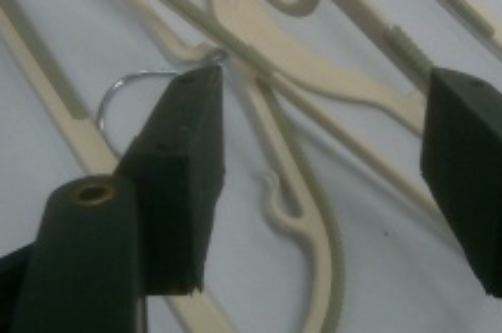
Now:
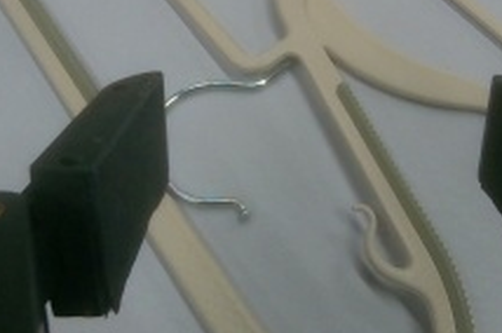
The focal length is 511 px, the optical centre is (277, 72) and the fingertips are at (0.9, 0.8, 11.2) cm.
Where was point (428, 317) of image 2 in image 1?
[312, 254]
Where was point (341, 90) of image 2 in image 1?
[260, 80]
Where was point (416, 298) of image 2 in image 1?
[305, 240]
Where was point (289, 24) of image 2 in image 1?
[222, 23]
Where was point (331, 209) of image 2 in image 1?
[246, 173]
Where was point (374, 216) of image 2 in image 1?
[277, 179]
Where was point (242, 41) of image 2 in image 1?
[182, 36]
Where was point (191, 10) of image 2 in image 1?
[140, 7]
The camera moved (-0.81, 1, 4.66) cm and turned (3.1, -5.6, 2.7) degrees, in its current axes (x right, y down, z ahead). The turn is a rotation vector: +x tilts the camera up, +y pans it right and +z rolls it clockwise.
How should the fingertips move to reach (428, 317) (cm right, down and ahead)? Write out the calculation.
Same point in image 1: (312, 254)
Lens distortion: small
Corrected for the turn = (312, 254) rotated by (-3.1, 5.6, -2.7) degrees = (374, 285)
Shift in x = 374 − 428 = -54 px
Pixels from centre = 374 − 277 = 97 px
Depth = (focal length × move right − pixels from centre × move ahead) ÷ shift = (511 × (-0.81) − 97 × 4.66) ÷ (-54) = (-413.91 − 452.02) ÷ (-54) = -865.93 ÷ (-54) = 16.0 cm
Right of the camera = (x − centre x) × depth ÷ focal length = (428 − 277) × 16.0 ÷ 511 = 4.7 cm
Down from the camera = (y − centre y) × depth ÷ focal length = (317 − 72) × 16.0 ÷ 511 = 7.7 cm
Offset = (right, down, depth) − fingertips = (4.7, 7.7, 16.0) − (0.9, 0.8, 11.2) = (3.8, 6.9, 4.8) cm
If I closed now, would that point be between the fingertips? no
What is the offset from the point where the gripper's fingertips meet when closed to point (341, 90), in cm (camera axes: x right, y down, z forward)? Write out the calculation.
Same point in image 1: (260, 80)
Lens distortion: small
Corrected for the turn = (260, 80) rotated by (-3.1, 5.6, -2.7) degrees = (311, 107)
Shift in x = 311 − 341 = -30 px
Pixels from centre = 311 − 277 = 34 px
Depth = (focal length × move right − pixels from centre × move ahead) ÷ shift = (511 × (-0.81) − 34 × 4.66) ÷ (-30) = (-413.91 − 158.44) ÷ (-30) = -572.35 ÷ (-30) = 19.1 cm
Right of the camera = (x − centre x) × depth ÷ focal length = (341 − 277) × 19.1 ÷ 511 = 2.4 cm
Down from the camera = (y − centre y) × depth ÷ focal length = (90 − 72) × 19.1 ÷ 511 = 0.7 cm
Offset = (right, down, depth) − fingertips = (2.4, 0.7, 19.1) − (0.9, 0.8, 11.2) = (1.5, -0.1, 7.9) cm
If I closed now, would that point be between the fingertips? no
